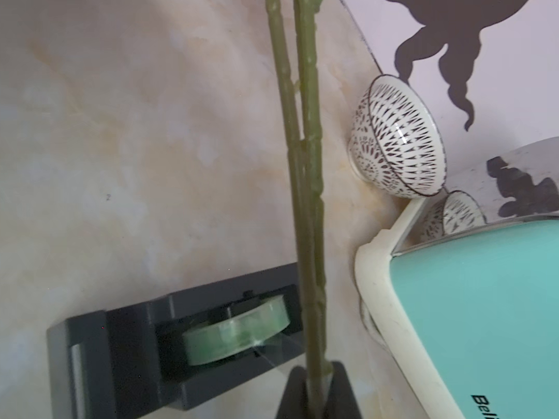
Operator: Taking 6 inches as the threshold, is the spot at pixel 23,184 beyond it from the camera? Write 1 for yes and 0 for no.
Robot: 1
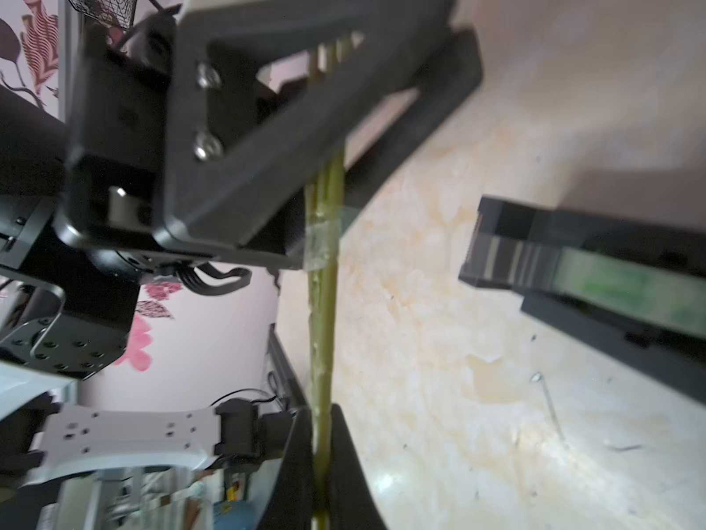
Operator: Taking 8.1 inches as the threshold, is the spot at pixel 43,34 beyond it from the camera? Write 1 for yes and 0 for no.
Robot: 1
